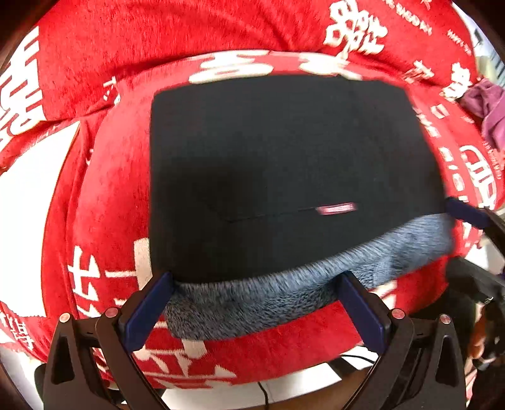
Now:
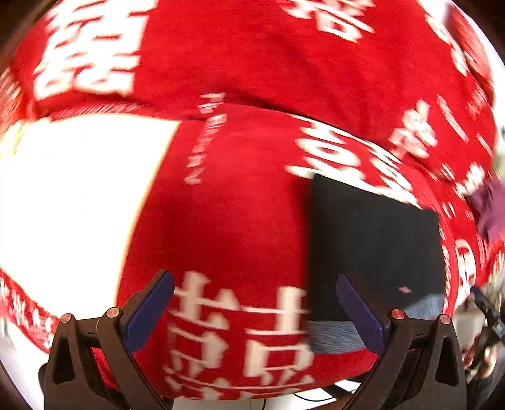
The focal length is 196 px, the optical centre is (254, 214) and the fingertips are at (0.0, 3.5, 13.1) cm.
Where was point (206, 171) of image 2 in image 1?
[95, 150]
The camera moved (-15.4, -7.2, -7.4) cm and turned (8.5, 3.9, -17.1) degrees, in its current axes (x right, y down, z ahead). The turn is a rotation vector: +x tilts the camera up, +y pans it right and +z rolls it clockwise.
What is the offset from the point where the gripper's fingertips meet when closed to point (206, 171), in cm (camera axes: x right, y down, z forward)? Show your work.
Same point in image 1: (95, 150)
Lens distortion: too large to triangulate
Depth by eye ≈ 29.4 cm
Right of the camera ≈ -7.5 cm
Down from the camera ≈ -6.7 cm
Offset = (right, down, depth) - fingertips = (-7.5, -6.7, 29.4) - (0.0, 3.5, 13.1) = (-7.5, -10.2, 16.3) cm
Would the fingertips close on that exact spot? no
